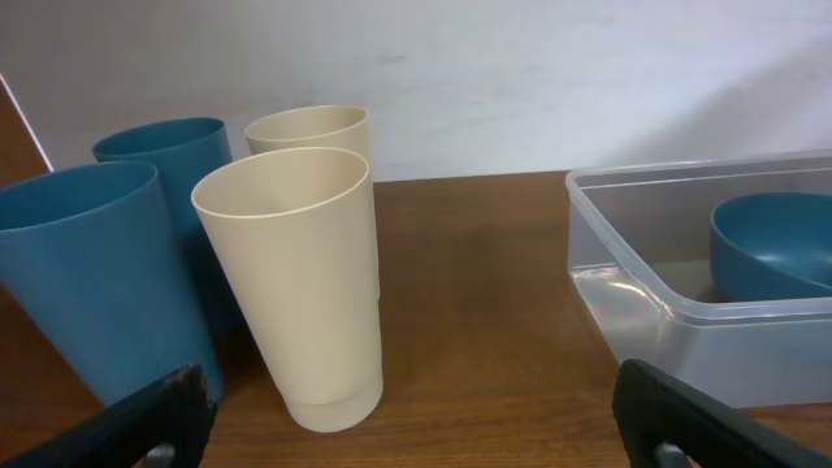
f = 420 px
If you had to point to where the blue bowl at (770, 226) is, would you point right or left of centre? Right.
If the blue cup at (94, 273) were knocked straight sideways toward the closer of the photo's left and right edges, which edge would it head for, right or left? Left.
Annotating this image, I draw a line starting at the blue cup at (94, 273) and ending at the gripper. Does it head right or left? Right.
